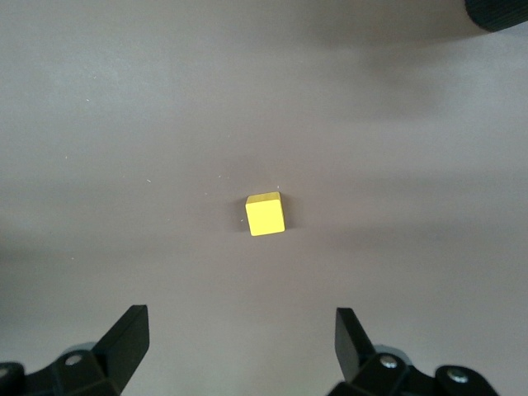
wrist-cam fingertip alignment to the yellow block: Right 0.4 inches and up 0.6 inches.
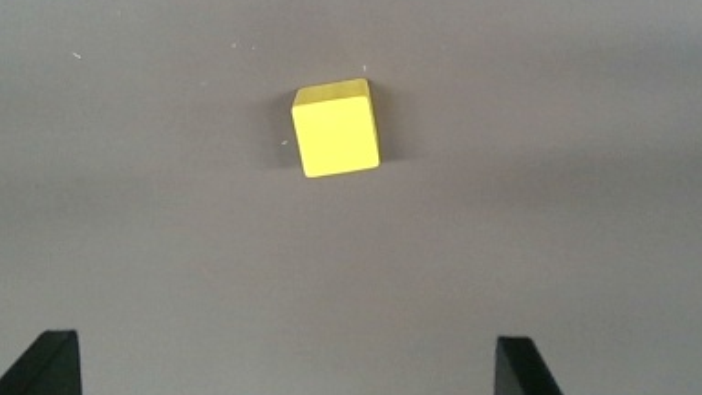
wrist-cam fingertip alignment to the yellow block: Right 0.3 inches and up 0.6 inches.
